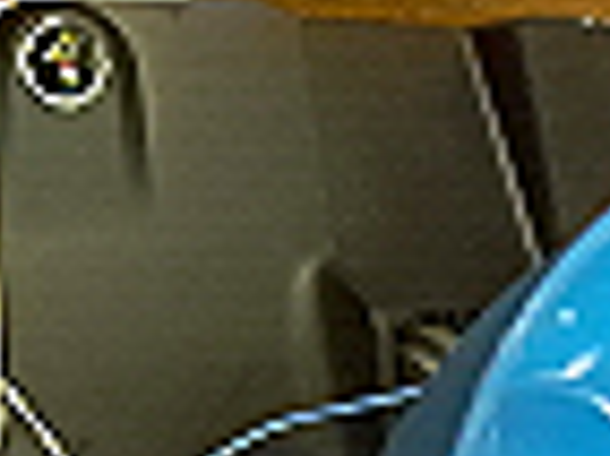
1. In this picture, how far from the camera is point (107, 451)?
It's roughly 42.2 cm from the lens.
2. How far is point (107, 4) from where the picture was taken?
That's 50.3 cm.
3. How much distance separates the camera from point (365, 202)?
I'd estimate 58.9 cm.
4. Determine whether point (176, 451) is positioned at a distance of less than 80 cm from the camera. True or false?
True
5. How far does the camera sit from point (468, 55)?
67.9 cm from the camera.
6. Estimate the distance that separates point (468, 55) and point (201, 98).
roughly 26.6 cm
